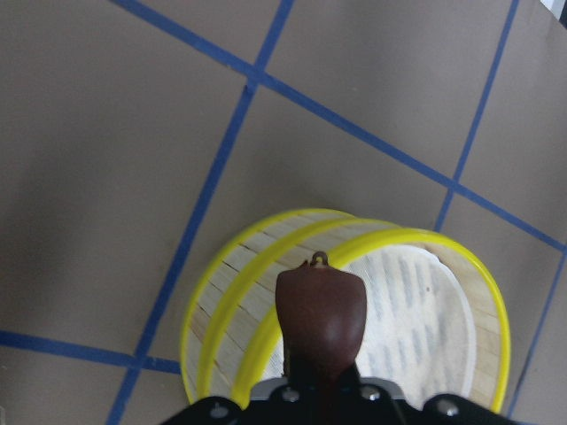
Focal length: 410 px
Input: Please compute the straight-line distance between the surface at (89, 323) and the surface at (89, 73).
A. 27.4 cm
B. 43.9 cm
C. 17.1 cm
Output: C
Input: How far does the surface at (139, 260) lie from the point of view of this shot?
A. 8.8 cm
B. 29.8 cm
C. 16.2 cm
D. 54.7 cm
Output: B
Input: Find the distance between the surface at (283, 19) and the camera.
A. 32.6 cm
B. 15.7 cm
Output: A
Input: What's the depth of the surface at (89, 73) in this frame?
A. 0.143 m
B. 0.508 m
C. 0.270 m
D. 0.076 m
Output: C
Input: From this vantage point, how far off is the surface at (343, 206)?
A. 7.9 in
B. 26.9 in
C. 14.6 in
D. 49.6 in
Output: C
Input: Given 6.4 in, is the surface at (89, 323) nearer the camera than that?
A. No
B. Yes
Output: A
